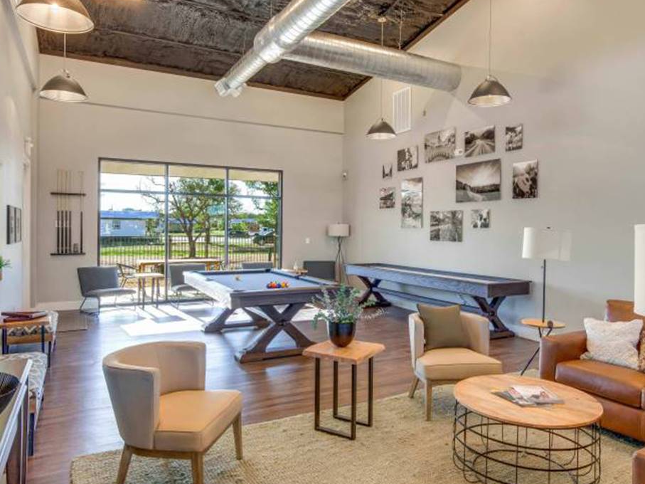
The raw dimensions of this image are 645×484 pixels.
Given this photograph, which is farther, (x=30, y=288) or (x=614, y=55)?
(x=30, y=288)

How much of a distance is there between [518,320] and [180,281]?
552 centimetres

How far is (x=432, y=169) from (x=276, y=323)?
420 cm

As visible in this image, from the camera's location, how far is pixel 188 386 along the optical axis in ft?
9.61

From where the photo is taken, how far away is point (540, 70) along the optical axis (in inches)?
236

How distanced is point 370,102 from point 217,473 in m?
8.43

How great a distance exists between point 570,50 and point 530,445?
4.89 m

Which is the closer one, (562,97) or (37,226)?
(562,97)

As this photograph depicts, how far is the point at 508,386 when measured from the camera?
2.86 m

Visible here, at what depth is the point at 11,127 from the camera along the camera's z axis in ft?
16.5

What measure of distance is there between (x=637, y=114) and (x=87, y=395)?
6.29 metres

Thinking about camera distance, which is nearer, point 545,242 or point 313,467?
point 313,467

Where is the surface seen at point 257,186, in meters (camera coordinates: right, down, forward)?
(-1.44, -1.23, 10.09)

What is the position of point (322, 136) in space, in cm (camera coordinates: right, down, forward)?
(0, -249, 1064)

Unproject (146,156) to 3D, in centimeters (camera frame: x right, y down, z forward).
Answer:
(-345, -168, 892)

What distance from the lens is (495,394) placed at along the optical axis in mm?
2702

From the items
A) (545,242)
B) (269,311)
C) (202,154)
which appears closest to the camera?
(545,242)

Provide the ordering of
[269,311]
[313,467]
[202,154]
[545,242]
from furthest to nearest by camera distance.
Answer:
1. [202,154]
2. [269,311]
3. [545,242]
4. [313,467]

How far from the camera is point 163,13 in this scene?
732 cm

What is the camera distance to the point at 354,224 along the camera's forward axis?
10.4 metres

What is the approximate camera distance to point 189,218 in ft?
31.0

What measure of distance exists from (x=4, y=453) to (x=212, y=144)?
8.65 m

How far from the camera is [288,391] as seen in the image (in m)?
4.18
